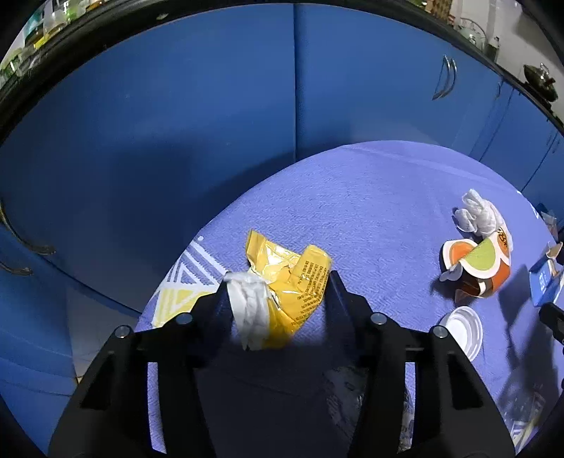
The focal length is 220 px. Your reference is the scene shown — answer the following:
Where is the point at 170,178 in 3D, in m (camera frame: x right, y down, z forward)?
(-0.100, -0.042, 0.173)

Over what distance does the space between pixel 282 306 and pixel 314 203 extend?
0.257 ft

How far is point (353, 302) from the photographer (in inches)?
3.44

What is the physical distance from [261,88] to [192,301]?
0.556ft

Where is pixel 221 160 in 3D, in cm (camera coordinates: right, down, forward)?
(-5.6, -6.1, 19.3)

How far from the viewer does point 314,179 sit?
16.6 cm

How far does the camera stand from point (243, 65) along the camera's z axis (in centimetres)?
13.2

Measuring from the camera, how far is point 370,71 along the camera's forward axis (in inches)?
7.49

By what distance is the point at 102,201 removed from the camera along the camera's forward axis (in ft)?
0.468

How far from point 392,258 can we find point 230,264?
10.3 centimetres

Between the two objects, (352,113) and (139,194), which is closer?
(139,194)

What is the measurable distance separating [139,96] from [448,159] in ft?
0.995

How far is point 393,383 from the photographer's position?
0.044 m

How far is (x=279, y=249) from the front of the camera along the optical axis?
129 millimetres

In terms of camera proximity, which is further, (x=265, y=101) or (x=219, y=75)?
(x=265, y=101)

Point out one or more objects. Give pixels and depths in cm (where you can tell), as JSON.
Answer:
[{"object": "crumpled yellow wrapper", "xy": [285, 271], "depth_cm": 11.8}, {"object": "purple cloth", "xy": [370, 197], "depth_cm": 15.5}, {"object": "cup", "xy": [475, 267]}, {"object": "twisted white tissue", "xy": [246, 306], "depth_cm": 9.4}]

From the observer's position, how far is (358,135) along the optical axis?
0.269 metres

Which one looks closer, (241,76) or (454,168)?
(241,76)
